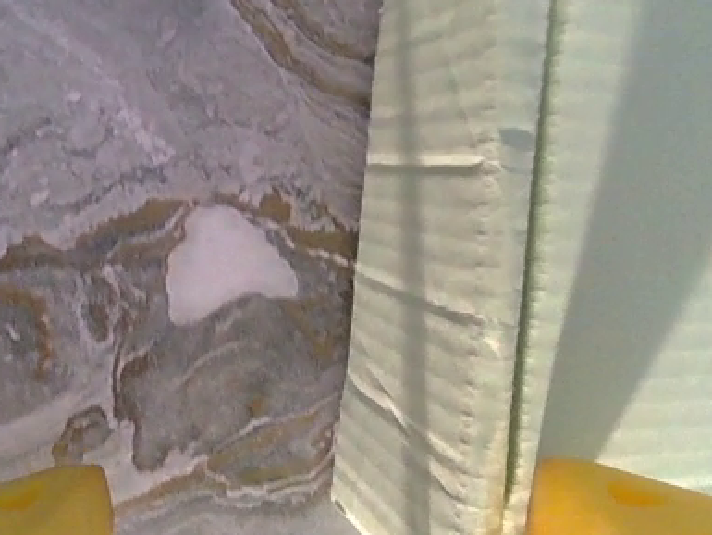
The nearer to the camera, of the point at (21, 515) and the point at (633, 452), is the point at (21, 515).
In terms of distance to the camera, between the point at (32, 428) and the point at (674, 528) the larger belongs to the point at (32, 428).
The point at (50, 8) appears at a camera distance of 99 mm.
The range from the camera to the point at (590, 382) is 96 mm.
